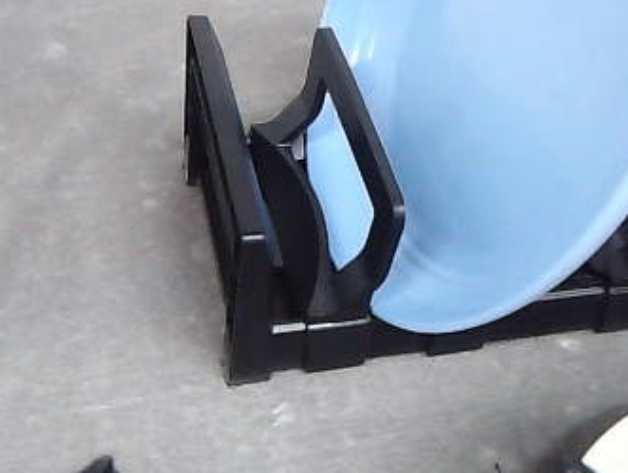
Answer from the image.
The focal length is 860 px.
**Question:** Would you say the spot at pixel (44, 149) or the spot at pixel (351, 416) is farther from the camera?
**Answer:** spot at pixel (44, 149)

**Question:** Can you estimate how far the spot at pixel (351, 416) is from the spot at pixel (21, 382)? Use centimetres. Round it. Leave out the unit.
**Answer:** 12

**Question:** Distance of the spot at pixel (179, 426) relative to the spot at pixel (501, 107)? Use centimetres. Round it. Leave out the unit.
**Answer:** 16

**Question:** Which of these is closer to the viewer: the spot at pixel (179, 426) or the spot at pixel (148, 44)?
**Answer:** spot at pixel (179, 426)

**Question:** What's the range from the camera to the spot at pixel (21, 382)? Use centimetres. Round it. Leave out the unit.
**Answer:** 31

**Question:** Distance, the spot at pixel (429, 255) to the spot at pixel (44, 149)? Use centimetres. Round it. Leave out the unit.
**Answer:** 19

